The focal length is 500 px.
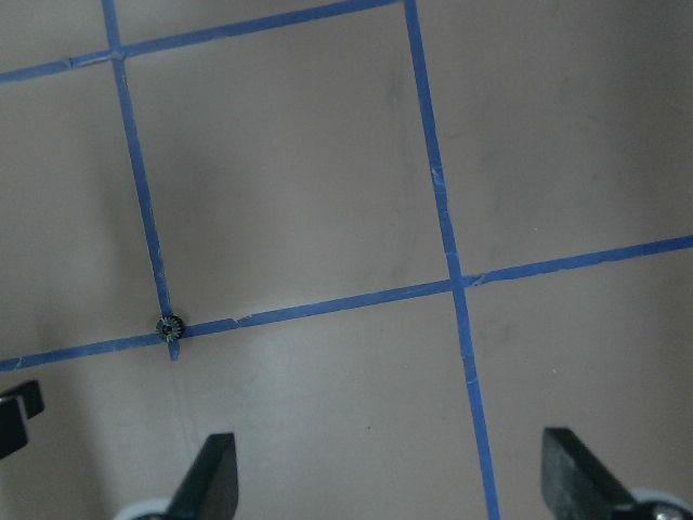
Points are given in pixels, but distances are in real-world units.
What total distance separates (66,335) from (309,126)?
0.274 metres

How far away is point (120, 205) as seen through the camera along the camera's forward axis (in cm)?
42.3

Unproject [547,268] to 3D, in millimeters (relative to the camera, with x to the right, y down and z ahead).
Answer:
(164, 7, 416)

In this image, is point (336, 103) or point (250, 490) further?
point (250, 490)

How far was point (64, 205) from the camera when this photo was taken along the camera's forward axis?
42.4 centimetres

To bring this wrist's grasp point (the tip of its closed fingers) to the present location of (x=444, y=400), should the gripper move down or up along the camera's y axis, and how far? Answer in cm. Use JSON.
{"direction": "down", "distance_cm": 6.1}

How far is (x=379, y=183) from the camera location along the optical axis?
1.360 ft

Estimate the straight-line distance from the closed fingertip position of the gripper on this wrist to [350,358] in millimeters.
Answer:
268

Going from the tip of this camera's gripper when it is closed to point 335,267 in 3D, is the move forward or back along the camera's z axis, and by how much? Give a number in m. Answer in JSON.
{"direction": "forward", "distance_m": 0.261}

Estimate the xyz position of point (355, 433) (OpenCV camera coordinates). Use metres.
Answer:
(0.006, 0.149, 0.432)

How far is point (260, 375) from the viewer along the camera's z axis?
0.430 metres

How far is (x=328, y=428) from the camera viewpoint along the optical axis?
1.417 feet

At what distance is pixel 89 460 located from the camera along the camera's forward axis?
441 millimetres

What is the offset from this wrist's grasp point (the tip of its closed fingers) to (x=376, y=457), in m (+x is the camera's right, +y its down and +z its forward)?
(0.012, 0.112, 0.273)

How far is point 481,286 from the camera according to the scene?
1.373ft

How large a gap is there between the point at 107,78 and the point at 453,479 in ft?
1.459

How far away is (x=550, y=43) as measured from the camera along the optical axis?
1.317 feet

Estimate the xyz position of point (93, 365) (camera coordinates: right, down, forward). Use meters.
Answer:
(-0.220, 0.091, 0.434)

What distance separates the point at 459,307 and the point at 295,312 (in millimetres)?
138

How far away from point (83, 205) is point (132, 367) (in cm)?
14.4

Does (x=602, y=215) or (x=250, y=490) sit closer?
(x=602, y=215)

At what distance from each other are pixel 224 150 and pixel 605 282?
33.3 cm

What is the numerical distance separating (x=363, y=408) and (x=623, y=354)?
222 mm

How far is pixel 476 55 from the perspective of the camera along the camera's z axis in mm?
404
